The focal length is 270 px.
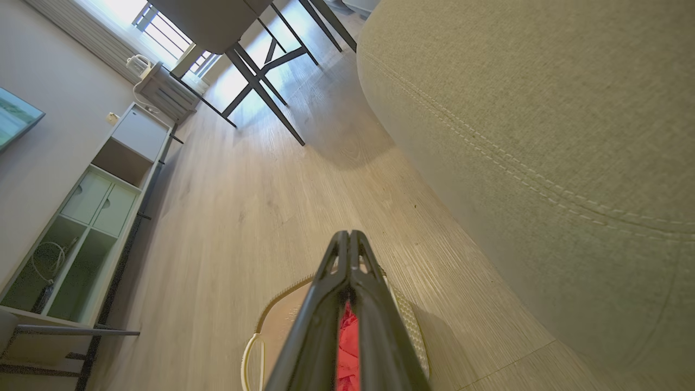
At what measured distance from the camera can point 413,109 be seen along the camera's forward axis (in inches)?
11.69

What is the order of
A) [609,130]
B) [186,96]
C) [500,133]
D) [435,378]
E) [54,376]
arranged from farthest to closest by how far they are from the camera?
[186,96]
[54,376]
[435,378]
[500,133]
[609,130]

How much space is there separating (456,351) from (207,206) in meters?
1.385

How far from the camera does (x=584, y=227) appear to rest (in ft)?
0.537

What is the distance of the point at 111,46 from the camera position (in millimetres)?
2736

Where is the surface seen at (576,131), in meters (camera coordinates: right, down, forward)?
(0.138, -0.037, 0.158)

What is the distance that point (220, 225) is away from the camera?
3.951 feet

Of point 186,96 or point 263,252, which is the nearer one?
point 263,252

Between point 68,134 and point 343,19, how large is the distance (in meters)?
2.311

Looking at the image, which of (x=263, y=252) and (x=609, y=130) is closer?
(x=609, y=130)

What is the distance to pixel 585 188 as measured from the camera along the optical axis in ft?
0.522

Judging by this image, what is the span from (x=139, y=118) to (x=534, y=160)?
9.520 feet

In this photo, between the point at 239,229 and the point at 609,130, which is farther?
the point at 239,229

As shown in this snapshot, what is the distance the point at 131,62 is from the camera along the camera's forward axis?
2.804 m

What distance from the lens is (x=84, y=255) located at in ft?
5.102

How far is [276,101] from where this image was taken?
1.608m

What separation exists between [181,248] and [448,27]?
4.988 feet

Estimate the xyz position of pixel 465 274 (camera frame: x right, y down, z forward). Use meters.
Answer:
(0.211, 0.146, 0.479)

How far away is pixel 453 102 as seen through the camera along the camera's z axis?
0.785 ft

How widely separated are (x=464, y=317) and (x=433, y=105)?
1.191 ft

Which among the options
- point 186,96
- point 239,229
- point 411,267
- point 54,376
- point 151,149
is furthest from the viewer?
point 186,96

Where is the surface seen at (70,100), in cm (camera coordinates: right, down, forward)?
(-241.0, -81.0, 223.6)

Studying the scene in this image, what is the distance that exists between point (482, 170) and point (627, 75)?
101mm
